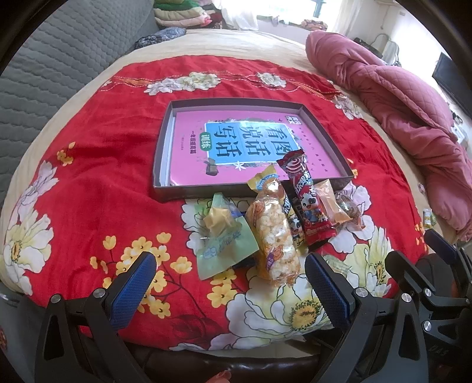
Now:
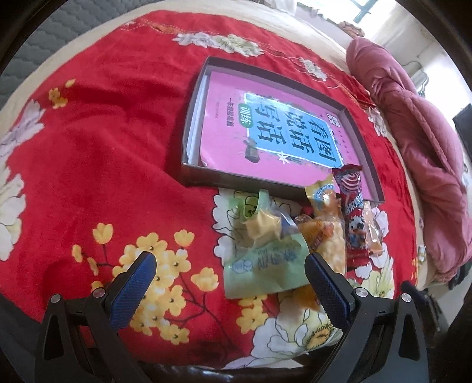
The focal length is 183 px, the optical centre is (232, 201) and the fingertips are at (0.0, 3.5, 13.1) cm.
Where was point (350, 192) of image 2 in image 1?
[295, 175]
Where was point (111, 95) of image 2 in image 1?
[104, 150]
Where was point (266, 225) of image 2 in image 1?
[216, 216]
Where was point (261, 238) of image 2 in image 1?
[216, 227]
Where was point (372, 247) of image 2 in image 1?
[336, 218]
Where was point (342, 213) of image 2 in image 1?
[286, 193]
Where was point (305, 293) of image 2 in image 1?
[260, 266]
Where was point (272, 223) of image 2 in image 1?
[221, 214]
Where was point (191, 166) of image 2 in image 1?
[161, 187]
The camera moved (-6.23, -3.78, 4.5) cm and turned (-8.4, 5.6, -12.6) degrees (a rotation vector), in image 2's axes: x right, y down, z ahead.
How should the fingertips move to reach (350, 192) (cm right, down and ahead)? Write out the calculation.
Match in image 1: (295, 175)
Lens distortion: too large to triangulate
Depth by eye ≈ 16.6 cm
Right of the camera ≈ 12.8 cm
Down from the camera ≈ -1.0 cm
From the fingertips = (right, down, depth) − fingertips = (12.8, -1.0, 16.6) − (0.0, 3.5, 13.1) = (12.8, -4.5, 3.5) cm
Between the fingers? no
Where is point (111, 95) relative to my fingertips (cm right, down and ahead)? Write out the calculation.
Match in image 1: (104, 150)
Lens distortion: too large to triangulate
Depth by eye ≈ 16.8 cm
Right of the camera ≈ -15.7 cm
Down from the camera ≈ -13.9 cm
From the fingertips = (right, down, depth) − fingertips = (-15.7, -13.9, 16.8) − (0.0, 3.5, 13.1) = (-15.7, -17.4, 3.7) cm
Between the fingers? no
